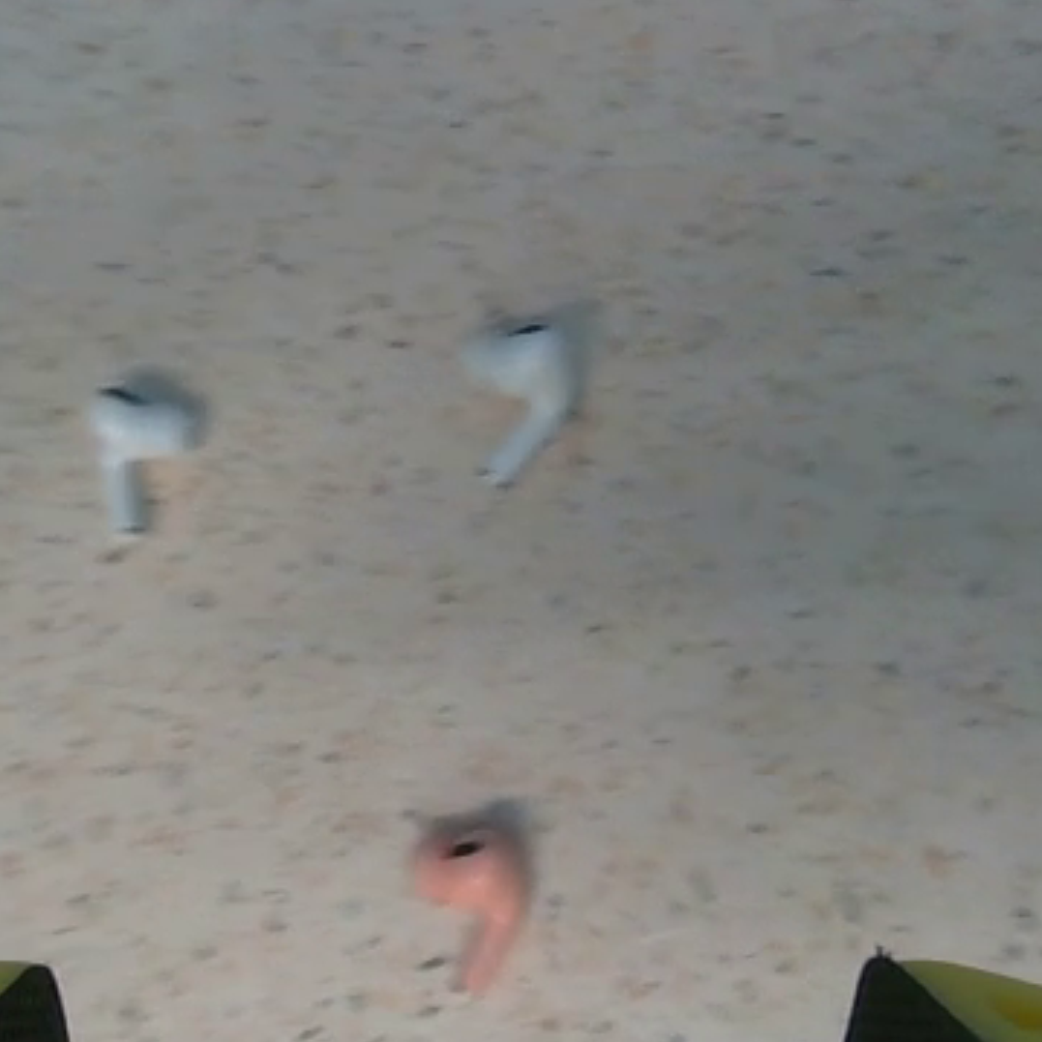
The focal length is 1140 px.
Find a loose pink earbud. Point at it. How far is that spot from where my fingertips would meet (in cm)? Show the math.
Where the fingertips would meet: at (459, 1022), depth ≈ 9.3 cm
Loose pink earbud: at (468, 895), depth ≈ 21.0 cm
Ahead = object depth - fingertip depth = 21.0 - 9.3 = 11.7 cm
Right of the fingertips ≈ 0.3 cm
Down from the fingertips ≈ 2.0 cm
Distance = √(ahead² + right² + down²) = √(11.7² + 0.3² + 2.0²) = 11.9 cm
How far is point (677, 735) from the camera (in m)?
0.21
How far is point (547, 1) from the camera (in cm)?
23.7
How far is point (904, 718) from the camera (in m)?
0.20
